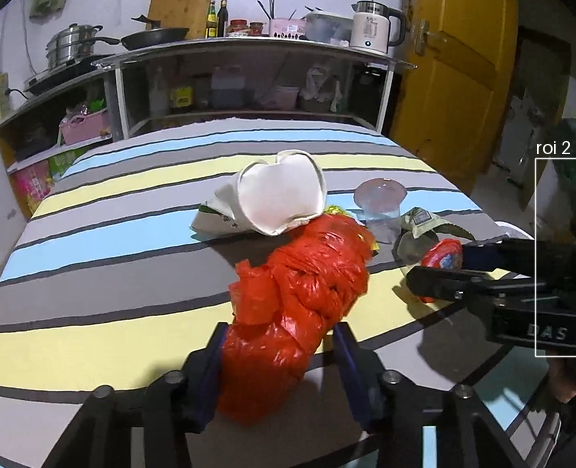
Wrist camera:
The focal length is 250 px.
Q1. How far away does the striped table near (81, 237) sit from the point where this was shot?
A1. 0.174 m

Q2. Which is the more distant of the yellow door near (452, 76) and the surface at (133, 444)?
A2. the yellow door near (452, 76)

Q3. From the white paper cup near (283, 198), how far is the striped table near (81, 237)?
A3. 0.191 m

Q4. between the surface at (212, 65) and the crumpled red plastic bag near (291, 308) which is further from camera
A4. the surface at (212, 65)

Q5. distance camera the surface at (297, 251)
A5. 0.118 m

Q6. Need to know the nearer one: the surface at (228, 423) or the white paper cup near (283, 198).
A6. the surface at (228, 423)

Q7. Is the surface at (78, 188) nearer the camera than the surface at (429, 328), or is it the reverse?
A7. the surface at (429, 328)

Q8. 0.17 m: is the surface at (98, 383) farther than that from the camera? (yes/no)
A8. no

